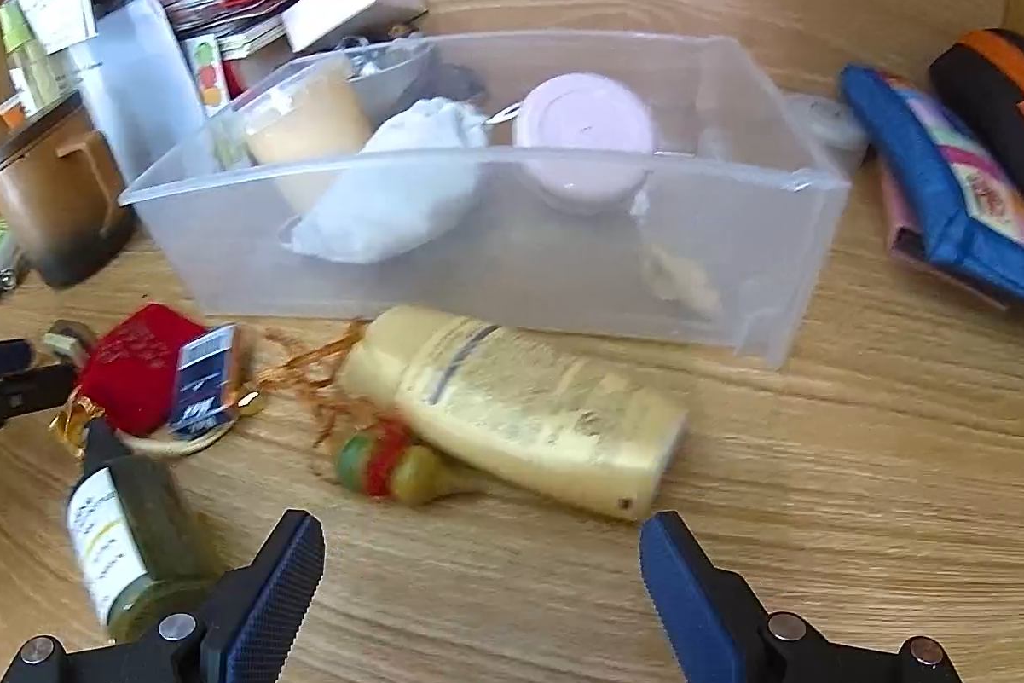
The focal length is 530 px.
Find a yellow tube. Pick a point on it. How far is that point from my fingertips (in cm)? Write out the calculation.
Where the fingertips would meet: at (483, 533), depth ≈ 12.9 cm
Yellow tube: at (555, 423), depth ≈ 13.7 cm
Ahead = object depth - fingertip depth = 13.7 - 12.9 = 0.8 cm
Right of the fingertips ≈ 1.9 cm
Down from the fingertips ≈ -2.7 cm
Total distance = sqrt(ahead^2 + right^2 + down^2) = sqrt(0.8^2 + 1.9^2 + (-2.7)^2) = 3.4 cm
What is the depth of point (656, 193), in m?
0.131
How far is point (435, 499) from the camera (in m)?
0.153
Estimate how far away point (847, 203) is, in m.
0.233
